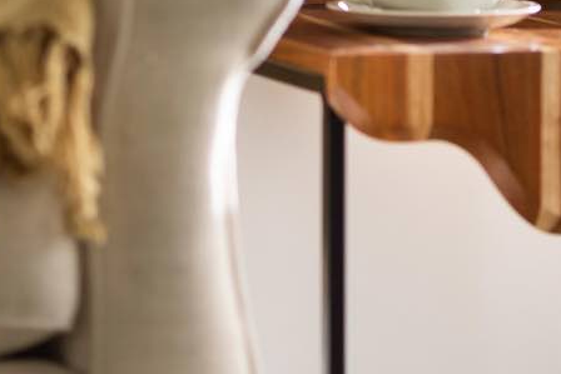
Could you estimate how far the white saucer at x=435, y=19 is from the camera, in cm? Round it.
185 centimetres.
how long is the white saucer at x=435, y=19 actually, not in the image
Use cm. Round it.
14 centimetres.
